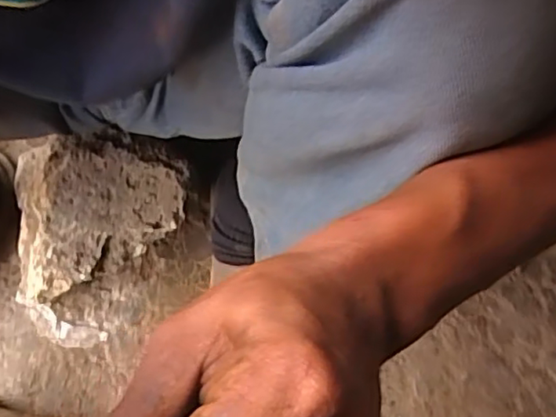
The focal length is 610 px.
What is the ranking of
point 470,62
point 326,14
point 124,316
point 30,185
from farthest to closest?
1. point 124,316
2. point 30,185
3. point 326,14
4. point 470,62

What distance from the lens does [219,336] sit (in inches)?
8.00

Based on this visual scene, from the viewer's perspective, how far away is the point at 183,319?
0.210 m

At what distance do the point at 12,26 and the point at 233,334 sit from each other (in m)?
0.213

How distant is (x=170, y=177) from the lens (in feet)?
1.901

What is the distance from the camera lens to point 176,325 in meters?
0.210

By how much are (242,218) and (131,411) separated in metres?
0.359

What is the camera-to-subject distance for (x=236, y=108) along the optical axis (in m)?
0.411

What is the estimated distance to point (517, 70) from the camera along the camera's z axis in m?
0.221

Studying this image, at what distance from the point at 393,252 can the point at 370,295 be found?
22 millimetres

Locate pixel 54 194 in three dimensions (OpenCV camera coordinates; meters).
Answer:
(-0.202, -0.012, 0.548)

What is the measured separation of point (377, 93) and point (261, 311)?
10.8cm

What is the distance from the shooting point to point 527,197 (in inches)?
10.35

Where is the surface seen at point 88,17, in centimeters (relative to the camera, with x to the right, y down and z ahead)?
(-10.1, -10.2, 32.3)

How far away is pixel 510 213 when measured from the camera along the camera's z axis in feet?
0.853

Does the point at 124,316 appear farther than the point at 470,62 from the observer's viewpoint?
Yes

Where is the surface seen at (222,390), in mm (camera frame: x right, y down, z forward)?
(-15, 51, 170)

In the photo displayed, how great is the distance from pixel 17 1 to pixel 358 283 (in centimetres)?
21.5

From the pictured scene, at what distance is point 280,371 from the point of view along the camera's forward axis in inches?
6.61

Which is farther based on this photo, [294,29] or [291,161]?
[291,161]

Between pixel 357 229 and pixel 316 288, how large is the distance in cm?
4.5

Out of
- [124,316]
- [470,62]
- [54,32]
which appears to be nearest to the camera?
[470,62]

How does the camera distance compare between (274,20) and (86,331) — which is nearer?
(274,20)
